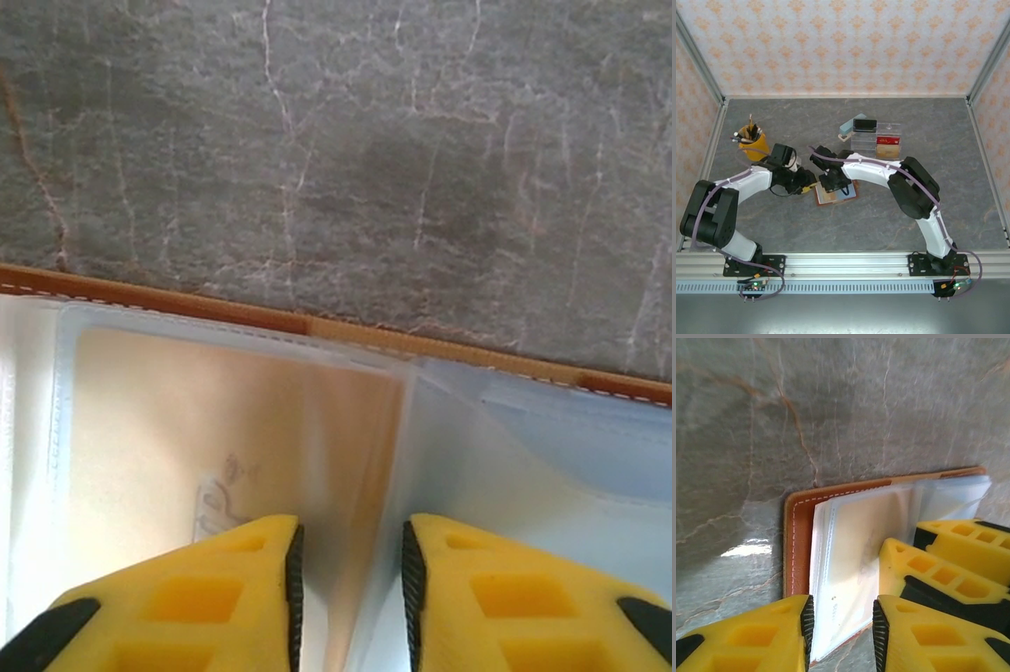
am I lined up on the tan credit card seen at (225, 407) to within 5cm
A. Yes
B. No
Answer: A
